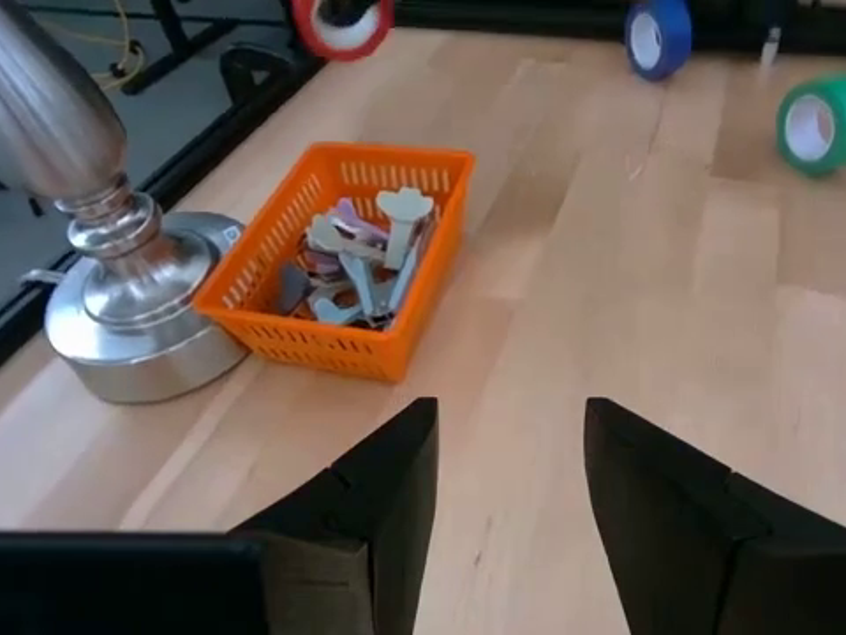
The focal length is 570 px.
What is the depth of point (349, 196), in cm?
38.8
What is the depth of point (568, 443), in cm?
28.1
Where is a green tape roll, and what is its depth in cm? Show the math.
Location: (829, 108)
Edges: (813, 82), (841, 166)
Apparent size = √((841 - 813)² + (166 - 82)²) = 89 px
Physical size ≈ 5.9 cm
Depth = focal length · physical size / apparent size = 570 · 5.9 / 89 = 37.8 cm
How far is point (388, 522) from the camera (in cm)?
6.4
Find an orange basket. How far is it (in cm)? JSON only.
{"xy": [339, 170], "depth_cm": 38.1}
